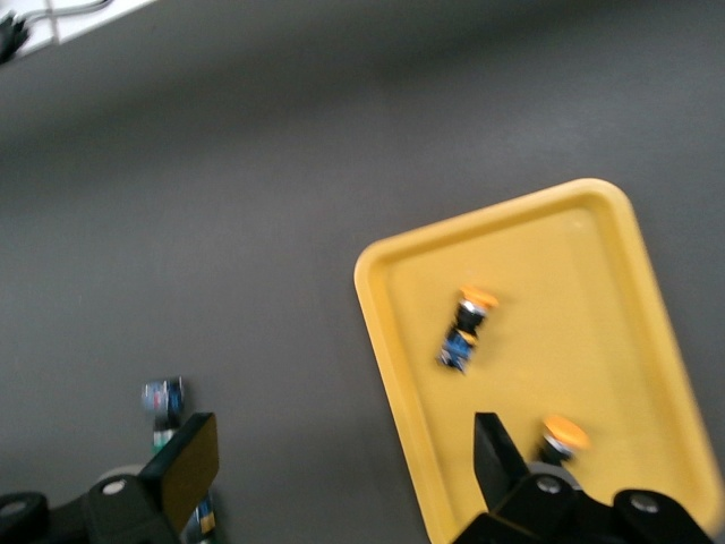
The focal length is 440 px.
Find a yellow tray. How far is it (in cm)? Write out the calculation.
Position in the image: (589, 295)
Edge pixels: (398, 430), (678, 347)
Span in pixels = sqrt((678 - 398)^2 + (430 - 347)^2) = 292 px
Physical span: about 27.2 cm
Depth = focal length * physical span / span in pixels = 440 * 27.2 / 292 = 41.0 cm
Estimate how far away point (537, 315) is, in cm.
43.6
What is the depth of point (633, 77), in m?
0.414
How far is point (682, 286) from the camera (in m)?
0.409
